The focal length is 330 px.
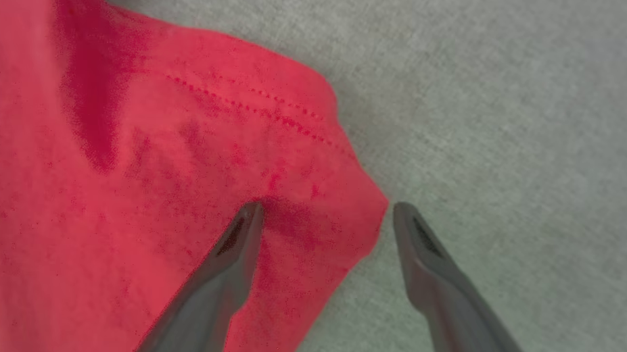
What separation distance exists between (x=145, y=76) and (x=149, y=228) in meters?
0.051

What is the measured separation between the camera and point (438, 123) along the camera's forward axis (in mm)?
114

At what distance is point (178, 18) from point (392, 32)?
69mm

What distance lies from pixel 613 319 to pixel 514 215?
0.065 meters

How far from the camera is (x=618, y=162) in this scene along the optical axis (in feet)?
0.392

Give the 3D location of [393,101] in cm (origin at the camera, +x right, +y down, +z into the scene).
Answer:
(2.7, -2.5, 11.3)

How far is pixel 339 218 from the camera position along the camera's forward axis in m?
0.113

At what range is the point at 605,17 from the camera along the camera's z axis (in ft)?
0.390

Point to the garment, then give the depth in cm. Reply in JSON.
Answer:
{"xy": [325, 174], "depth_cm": 11.1}

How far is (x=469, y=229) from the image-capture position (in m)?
0.116

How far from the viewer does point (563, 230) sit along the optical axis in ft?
0.389

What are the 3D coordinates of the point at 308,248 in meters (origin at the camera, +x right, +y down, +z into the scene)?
(-0.002, 0.026, 0.114)

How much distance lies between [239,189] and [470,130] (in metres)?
0.083

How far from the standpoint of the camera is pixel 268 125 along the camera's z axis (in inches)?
4.33

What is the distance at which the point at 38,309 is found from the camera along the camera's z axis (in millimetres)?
115
